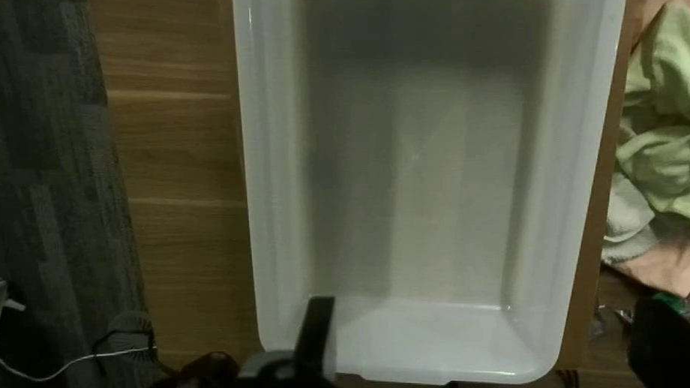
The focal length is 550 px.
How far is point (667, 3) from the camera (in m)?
0.649
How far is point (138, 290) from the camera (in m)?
1.782
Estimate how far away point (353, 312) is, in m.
0.568
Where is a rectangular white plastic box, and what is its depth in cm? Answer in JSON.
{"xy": [427, 71], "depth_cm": 48.3}
